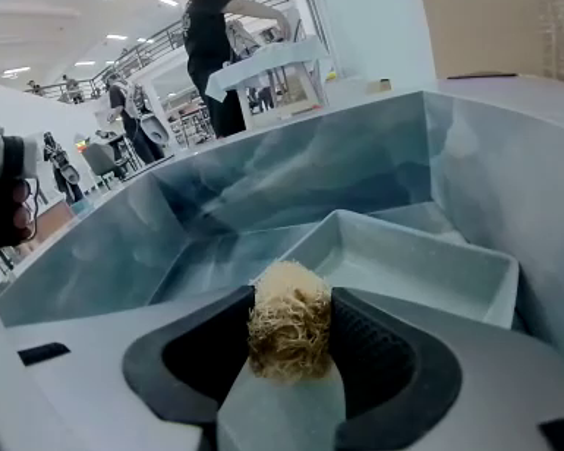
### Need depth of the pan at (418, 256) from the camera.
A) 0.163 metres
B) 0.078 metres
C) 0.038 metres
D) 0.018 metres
A)

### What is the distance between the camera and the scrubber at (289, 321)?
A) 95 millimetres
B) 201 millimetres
A)

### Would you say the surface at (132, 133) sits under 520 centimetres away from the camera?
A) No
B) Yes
B)

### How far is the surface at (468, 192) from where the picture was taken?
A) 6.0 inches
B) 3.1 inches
A)

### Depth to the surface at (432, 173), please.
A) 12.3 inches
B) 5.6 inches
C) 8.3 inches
C)

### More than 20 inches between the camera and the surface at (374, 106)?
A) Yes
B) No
B)

